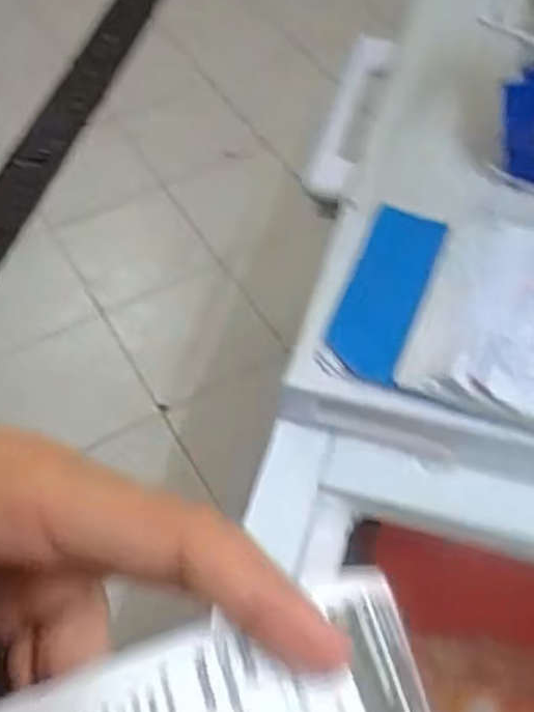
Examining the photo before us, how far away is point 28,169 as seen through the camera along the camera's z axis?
2055 mm

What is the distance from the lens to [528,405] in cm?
65.9

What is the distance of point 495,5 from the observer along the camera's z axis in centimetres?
76.0

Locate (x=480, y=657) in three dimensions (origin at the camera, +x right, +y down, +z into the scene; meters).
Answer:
(0.270, 0.381, 1.038)

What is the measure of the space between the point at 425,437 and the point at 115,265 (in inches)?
52.40

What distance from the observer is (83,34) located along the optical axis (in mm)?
2193

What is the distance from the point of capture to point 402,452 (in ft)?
2.351

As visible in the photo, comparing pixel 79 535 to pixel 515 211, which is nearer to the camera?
pixel 79 535

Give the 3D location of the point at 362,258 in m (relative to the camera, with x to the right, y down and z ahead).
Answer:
(0.094, -0.096, 0.811)

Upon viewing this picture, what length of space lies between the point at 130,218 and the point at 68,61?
57.5cm

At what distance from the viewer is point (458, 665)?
1.038m

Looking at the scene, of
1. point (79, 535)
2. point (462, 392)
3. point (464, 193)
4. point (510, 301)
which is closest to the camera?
point (79, 535)

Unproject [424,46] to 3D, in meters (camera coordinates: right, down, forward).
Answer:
(0.175, -0.344, 0.916)

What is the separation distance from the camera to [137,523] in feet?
0.595

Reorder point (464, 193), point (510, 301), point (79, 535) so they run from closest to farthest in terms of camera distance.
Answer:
point (79, 535) < point (510, 301) < point (464, 193)

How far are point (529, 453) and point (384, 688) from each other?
523 millimetres

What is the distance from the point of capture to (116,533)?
0.181m

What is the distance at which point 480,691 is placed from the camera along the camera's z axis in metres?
1.011

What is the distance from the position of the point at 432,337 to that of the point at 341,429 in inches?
4.80

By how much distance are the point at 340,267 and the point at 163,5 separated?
1.763m

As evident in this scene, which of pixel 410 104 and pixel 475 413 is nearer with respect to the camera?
pixel 475 413

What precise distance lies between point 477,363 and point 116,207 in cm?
152.0

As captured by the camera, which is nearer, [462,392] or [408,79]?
[462,392]
